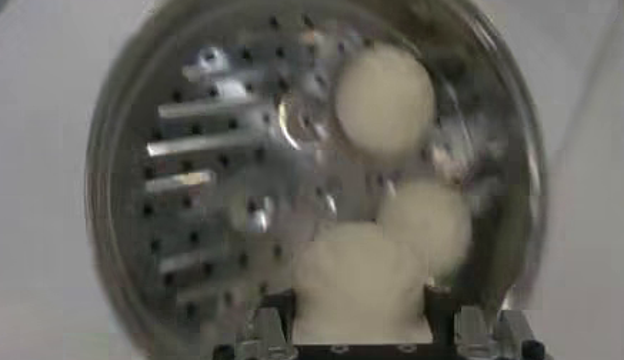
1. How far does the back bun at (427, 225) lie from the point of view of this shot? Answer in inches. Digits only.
12.9
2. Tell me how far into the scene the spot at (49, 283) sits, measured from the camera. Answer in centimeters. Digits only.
41.9
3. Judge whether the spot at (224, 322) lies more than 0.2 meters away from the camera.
Yes.
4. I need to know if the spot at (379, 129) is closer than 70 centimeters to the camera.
Yes.
